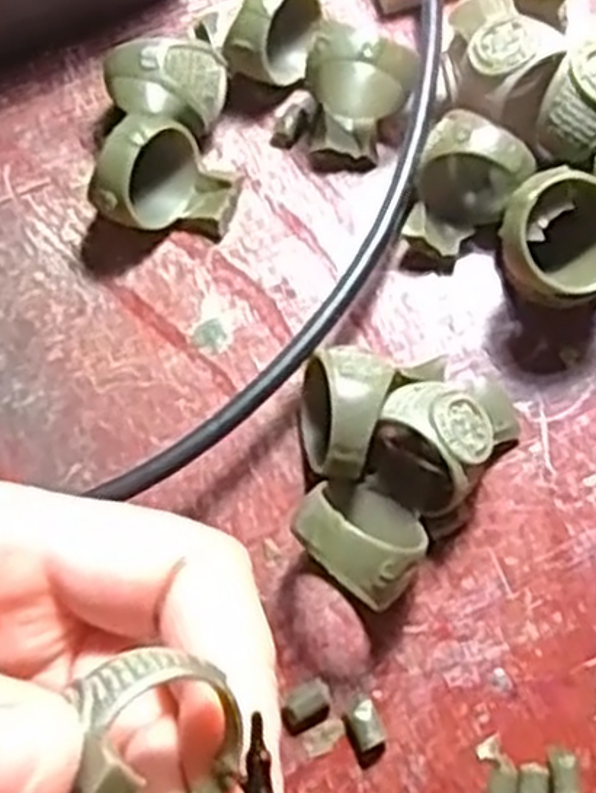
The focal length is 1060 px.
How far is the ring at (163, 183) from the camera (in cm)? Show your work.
Endpoints: (89, 181), (239, 181)
Physical size ~ 3.4 cm
Size in pixels = 239 - 89 = 150 px
Depth = focal length * physical size / size in pixels = 1060 * 3.4 / 150 = 24.0 cm
